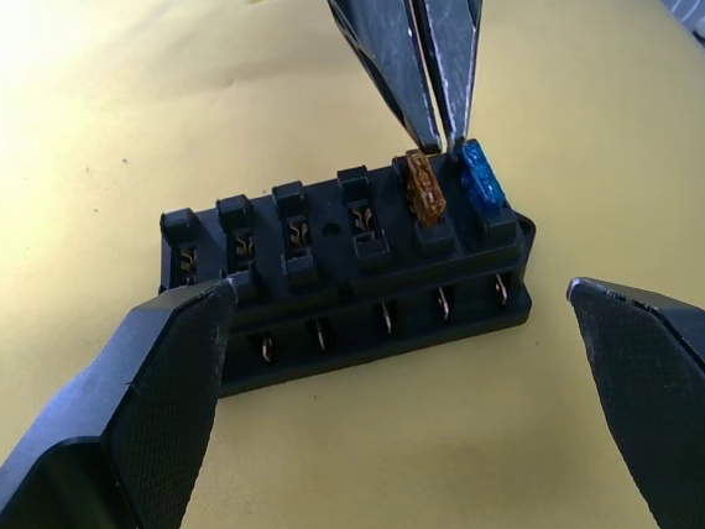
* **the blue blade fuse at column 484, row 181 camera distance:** 11.7 cm
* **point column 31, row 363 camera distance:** 14.3 cm
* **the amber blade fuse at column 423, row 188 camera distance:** 11.7 cm
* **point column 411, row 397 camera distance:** 12.6 cm
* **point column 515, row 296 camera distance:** 12.6 cm
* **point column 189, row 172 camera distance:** 18.0 cm
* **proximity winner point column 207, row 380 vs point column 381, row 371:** Point column 207, row 380
